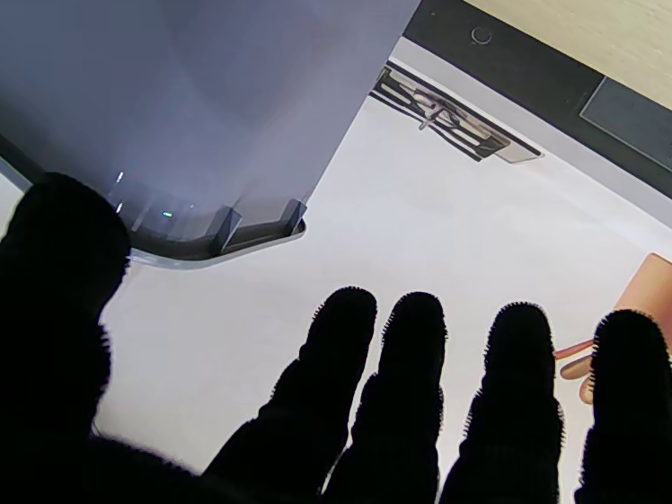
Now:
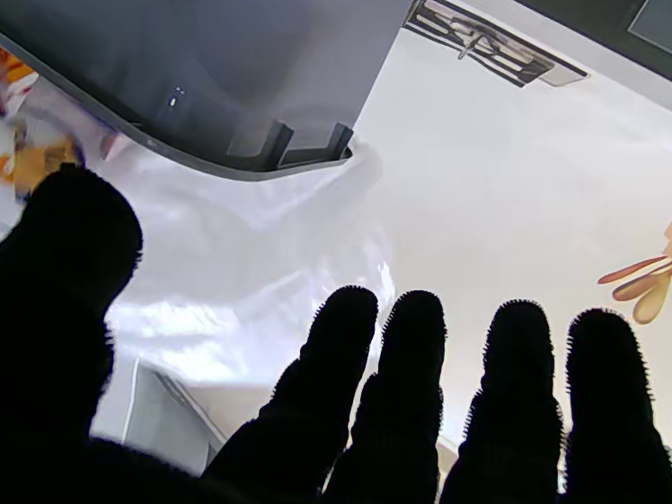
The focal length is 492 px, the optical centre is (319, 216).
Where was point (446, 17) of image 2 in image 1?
[410, 88]
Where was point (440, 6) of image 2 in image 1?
[404, 78]
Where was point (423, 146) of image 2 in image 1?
[382, 211]
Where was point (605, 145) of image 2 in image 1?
[556, 222]
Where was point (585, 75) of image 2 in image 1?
[539, 154]
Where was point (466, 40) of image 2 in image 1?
[428, 112]
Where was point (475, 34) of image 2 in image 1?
[436, 107]
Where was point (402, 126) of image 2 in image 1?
[362, 189]
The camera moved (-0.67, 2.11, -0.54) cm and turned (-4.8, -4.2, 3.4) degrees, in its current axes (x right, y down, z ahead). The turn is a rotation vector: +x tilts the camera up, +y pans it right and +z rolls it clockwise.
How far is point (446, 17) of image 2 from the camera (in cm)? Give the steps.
Match in image 1: (410, 88)
Lens distortion: small
Corrected for the turn = (410, 88) rotated by (4.8, 4.2, -3.4) degrees = (441, 34)
Disparity in y = 34 - 17 = 17 px
Pixels from centre = 34 - 216 = -182 px
Depth = (focal length * move down - pixels from centre * move ahead) / disparity = (492 * 2.11 - (-182) * (-0.54)) / 17 = (1038.12 - 98.28) / 17 = 939.84 / 17 = 55.3 cm
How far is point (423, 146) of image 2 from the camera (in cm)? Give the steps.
Match in image 1: (382, 211)
Lens distortion: small
Corrected for the turn = (382, 211) rotated by (4.8, 4.2, -3.4) degrees = (418, 164)
Disparity in y = 164 - 146 = 18 px
Pixels from centre = 164 - 216 = -52 px
Depth = (focal length * move down - pixels from centre * move ahead) / disparity = (492 * 2.11 - (-52) * (-0.54)) / 18 = (1038.12 - 28.08) / 18 = 1010.04 / 18 = 56.1 cm
